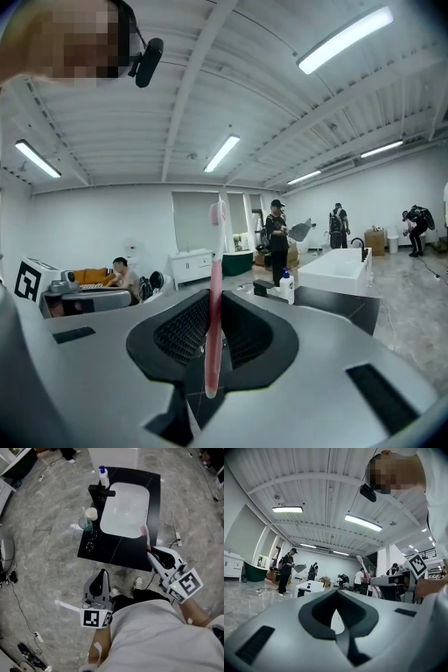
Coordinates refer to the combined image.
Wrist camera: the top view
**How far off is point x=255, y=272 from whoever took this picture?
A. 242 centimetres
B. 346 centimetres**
B.

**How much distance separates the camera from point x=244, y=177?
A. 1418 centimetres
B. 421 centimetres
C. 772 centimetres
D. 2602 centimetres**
B.

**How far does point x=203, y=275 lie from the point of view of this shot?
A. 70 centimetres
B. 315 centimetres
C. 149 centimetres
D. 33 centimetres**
B.

